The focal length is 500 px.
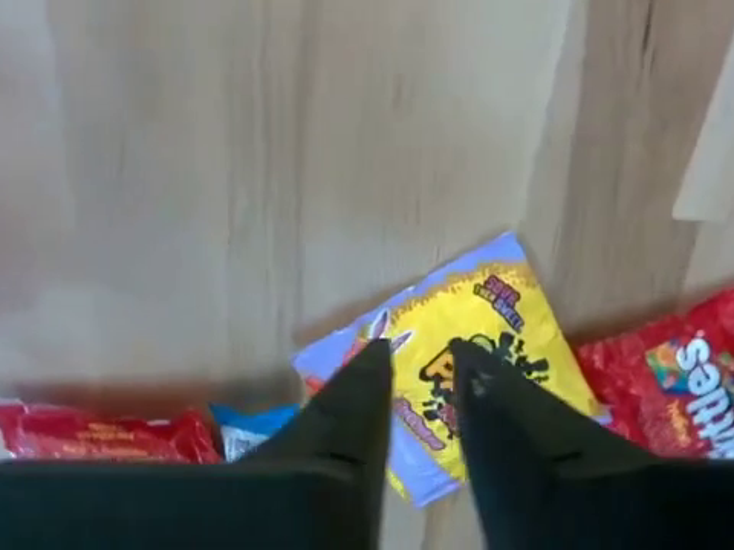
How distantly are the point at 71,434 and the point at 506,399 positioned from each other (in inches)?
6.38

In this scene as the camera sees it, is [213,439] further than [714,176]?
Yes

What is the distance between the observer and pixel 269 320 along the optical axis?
163 millimetres

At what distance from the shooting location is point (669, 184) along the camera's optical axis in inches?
5.51

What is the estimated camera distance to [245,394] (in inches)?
6.93

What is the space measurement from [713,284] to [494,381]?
0.374 ft

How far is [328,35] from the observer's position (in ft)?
0.422

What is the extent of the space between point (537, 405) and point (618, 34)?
0.105m

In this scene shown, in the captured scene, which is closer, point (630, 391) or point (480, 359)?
point (480, 359)

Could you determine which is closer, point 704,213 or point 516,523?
point 516,523

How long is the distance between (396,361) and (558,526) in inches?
4.03

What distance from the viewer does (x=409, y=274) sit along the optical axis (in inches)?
6.09

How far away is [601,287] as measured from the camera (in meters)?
0.154

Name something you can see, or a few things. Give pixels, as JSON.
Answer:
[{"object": "yellow packet", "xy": [494, 346]}]

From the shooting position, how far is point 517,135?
136mm

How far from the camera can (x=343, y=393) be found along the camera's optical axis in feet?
0.250

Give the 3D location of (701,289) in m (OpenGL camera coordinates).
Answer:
(0.106, -0.005, -0.153)

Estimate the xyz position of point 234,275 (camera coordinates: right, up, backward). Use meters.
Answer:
(-0.041, 0.000, -0.157)
